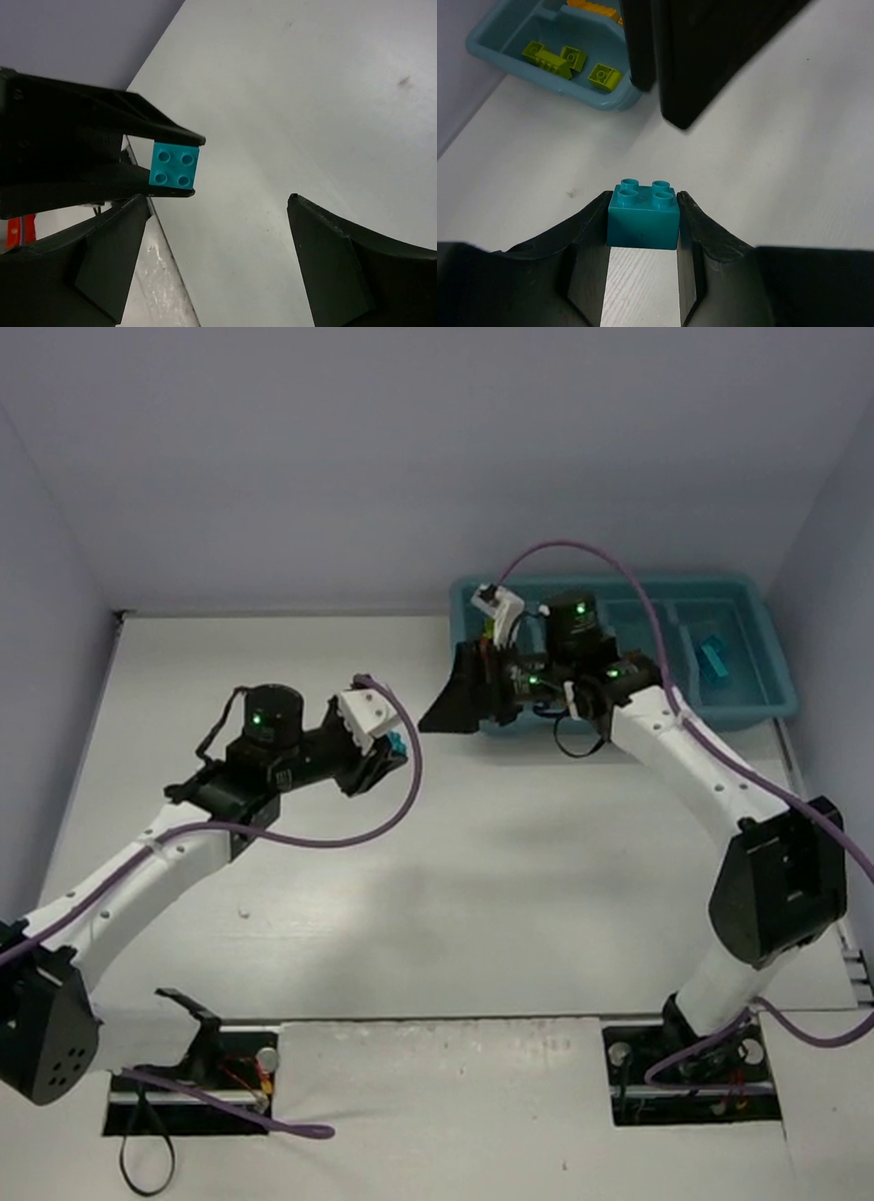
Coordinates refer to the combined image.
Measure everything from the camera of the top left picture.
Would you say the cyan lego at 175,164 is left or right of the gripper? left
How far does the hand have to reach forward to get level with the cyan lego at 175,164? 4.2 cm
